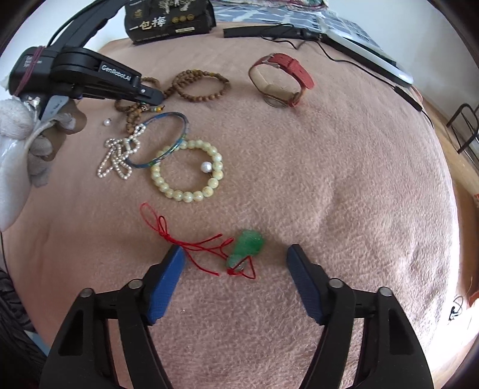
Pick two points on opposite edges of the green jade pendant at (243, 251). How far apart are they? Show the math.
Real size ≈ 2.8 cm
Endpoints: (234, 268), (256, 231)
Size in the image = √((256 − 234)² + (268 − 231)²) = 43 px
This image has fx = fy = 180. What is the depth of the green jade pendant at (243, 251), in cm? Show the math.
Distance from the camera = focal length × real size / size in the image = 180 × 2.8 / 43 = 11.7 cm
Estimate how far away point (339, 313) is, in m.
0.05
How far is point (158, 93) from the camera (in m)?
0.17
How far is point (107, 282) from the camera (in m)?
0.11
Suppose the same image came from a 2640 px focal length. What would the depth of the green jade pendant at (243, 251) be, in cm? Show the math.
Distance from the camera = focal length × real size / size in the image = 2640 × 2.8 / 43 = 171.9 cm
